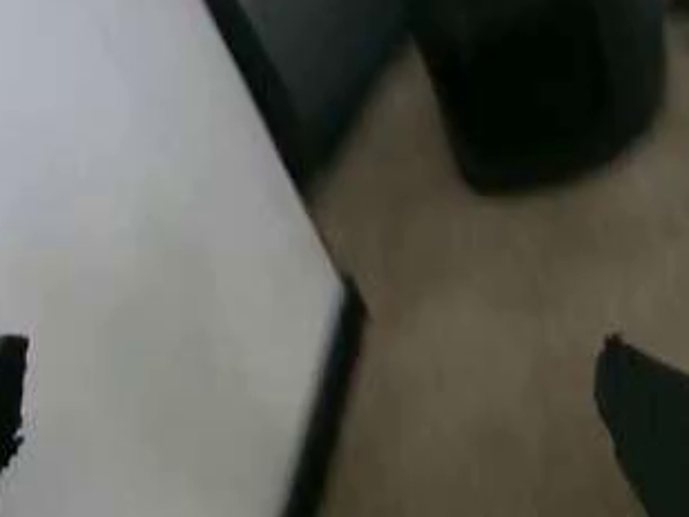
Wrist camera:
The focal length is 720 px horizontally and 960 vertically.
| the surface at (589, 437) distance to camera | 24.8 inches |
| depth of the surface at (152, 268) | 21.8 inches |
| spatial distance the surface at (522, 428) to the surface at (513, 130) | 9.8 inches |
